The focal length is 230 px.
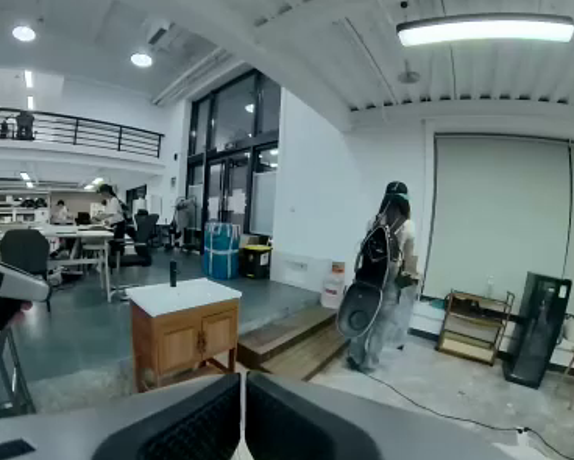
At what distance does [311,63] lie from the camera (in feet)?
7.20

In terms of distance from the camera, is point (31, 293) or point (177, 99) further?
point (177, 99)

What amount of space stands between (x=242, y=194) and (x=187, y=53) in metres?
3.55

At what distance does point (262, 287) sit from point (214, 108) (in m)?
4.73

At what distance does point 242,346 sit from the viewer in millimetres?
1738

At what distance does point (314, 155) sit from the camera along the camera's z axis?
3.60 m

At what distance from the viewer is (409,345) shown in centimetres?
239.7

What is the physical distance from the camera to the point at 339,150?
133.35 inches

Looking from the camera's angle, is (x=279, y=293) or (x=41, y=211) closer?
(x=279, y=293)

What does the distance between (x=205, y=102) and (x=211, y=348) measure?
636.2 centimetres

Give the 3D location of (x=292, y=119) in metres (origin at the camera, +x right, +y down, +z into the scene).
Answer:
(0.120, -1.825, 3.840)

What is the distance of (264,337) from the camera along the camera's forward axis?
190.7cm

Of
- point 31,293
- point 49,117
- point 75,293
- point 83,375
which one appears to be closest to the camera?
point 31,293

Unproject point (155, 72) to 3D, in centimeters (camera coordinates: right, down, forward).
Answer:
(-311.5, -408.9, 495.4)

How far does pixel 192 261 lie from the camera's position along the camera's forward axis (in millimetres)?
4415

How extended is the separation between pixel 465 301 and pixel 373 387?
163.8 centimetres

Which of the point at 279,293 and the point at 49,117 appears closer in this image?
the point at 279,293

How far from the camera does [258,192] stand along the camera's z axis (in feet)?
14.93

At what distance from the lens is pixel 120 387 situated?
1057 millimetres

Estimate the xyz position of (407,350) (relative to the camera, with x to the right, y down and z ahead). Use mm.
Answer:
(1343, 1242, 2276)

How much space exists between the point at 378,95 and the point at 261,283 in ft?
9.59

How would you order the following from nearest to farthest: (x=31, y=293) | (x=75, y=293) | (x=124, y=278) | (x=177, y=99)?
(x=31, y=293) → (x=75, y=293) → (x=124, y=278) → (x=177, y=99)

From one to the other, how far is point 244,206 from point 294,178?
139.3 centimetres
